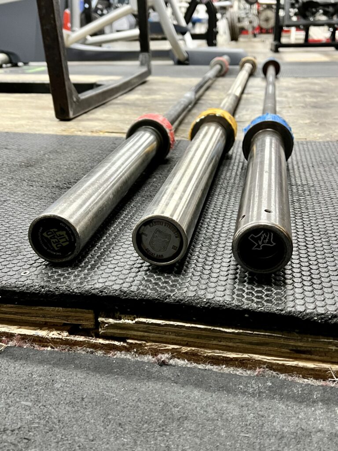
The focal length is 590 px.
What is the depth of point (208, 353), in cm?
70.1
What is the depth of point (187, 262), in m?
0.751
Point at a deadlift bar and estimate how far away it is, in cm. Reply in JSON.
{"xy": [111, 179], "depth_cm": 84.6}
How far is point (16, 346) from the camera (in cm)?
71.8
